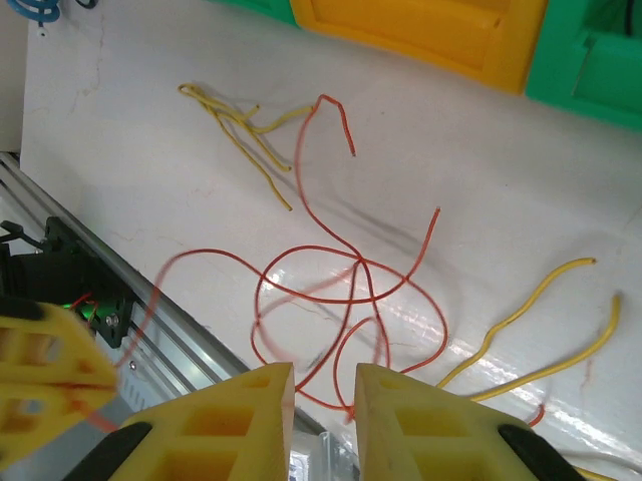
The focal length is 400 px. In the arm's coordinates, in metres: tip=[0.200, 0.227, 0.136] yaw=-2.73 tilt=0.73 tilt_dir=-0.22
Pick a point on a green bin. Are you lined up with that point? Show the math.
Green bin: pixel (587, 64)
Going straight down, the gripper lands at: (470, 296)
Gap right in the picture ≈ 0.047 m
Gap up in the picture ≈ 0.088 m
Picture right, in the arm's axes = (cos(yaw), sin(yaw)) = (cos(-2.73), sin(-2.73)) = (-0.916, -0.400)
Picture up, in the arm's axes = (-sin(yaw), cos(yaw)) = (0.400, -0.916)
Move = gap right × picture right + gap up × picture up = 0.047 × (-0.916, -0.400) + 0.088 × (0.400, -0.916) = (-0.008, -0.099) m
New position = tip + move = (0.200, 0.227) + (-0.008, -0.099) = (0.192, 0.128) m
Length of the move = √((-0.008)² + (-0.099)²) = 0.099 m
Lined up (within 0.02 m)? 0.099 ≥ 0.02, so no
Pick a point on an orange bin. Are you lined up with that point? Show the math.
Orange bin: pixel (483, 39)
Going straight down, the gripper lands at: (470, 296)
Gap right in the picture ≈ 0.015 m
Gap up in the picture ≈ 0.104 m
Picture right, in the arm's axes = (cos(yaw), sin(yaw)) = (cos(-2.73), sin(-2.73)) = (-0.916, -0.400)
Picture up, in the arm's axes = (-sin(yaw), cos(yaw)) = (0.400, -0.916)
Move = gap right × picture right + gap up × picture up = 0.015 × (-0.916, -0.400) + 0.104 × (0.400, -0.916) = (0.028, -0.101) m
New position = tip + move = (0.200, 0.227) + (0.028, -0.101) = (0.228, 0.126) m
Length of the move = √(0.028² + (-0.101)²) = 0.105 m
Lined up (within 0.02 m)? 0.105 ≥ 0.02, so no
